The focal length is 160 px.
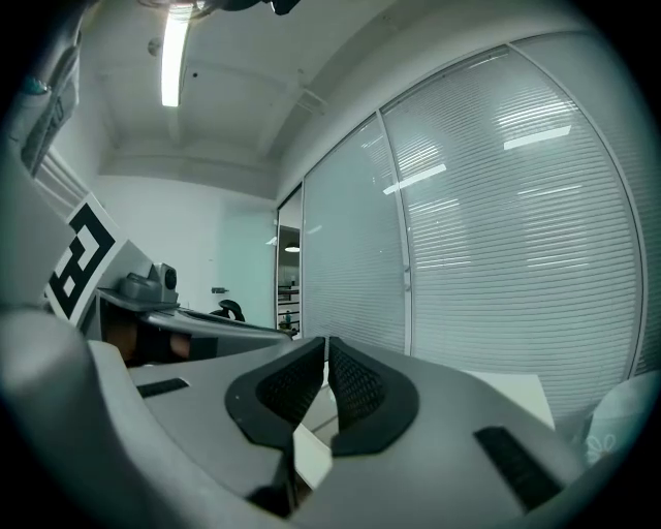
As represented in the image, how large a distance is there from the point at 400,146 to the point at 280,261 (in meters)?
2.196

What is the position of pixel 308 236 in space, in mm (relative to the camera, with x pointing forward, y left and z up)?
(1563, 232, 266)

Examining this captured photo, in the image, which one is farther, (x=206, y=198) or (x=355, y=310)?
(x=206, y=198)

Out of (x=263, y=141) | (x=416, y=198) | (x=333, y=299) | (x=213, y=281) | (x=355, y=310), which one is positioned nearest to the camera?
(x=416, y=198)

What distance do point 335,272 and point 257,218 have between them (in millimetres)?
1824

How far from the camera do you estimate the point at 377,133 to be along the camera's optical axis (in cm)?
93.4

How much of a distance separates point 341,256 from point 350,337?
0.580 metres

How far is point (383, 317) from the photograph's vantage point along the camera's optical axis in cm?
83.8

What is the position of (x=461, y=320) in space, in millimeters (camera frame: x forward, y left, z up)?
(537, -559, -252)

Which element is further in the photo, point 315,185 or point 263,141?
point 263,141

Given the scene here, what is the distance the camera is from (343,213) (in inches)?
46.33

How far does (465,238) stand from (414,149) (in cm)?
58.7

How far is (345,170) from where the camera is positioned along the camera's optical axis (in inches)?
46.80

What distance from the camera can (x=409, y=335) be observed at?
68.7 centimetres

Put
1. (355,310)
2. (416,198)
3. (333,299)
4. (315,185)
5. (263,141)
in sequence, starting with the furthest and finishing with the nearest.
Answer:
(263,141)
(315,185)
(333,299)
(355,310)
(416,198)

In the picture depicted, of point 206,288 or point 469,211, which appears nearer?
point 469,211

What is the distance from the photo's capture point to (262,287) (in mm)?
2232

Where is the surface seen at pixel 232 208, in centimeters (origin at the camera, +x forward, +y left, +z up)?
(210.7, 150.8, 83.2)

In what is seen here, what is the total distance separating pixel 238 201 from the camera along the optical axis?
2.167 m

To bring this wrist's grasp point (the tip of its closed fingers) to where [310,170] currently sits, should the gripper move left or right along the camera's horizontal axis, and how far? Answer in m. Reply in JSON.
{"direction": "left", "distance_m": 0.235}

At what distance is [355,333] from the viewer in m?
0.985

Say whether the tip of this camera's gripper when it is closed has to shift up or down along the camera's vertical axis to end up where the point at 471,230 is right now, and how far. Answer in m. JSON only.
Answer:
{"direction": "up", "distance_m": 0.187}

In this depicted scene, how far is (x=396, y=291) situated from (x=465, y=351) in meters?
0.441

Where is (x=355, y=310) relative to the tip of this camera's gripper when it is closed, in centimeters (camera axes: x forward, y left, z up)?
(89.8, -17.0, -26.6)

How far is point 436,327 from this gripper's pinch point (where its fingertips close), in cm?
75.7

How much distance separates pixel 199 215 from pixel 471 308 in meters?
2.927

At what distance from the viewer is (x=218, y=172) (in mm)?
2013
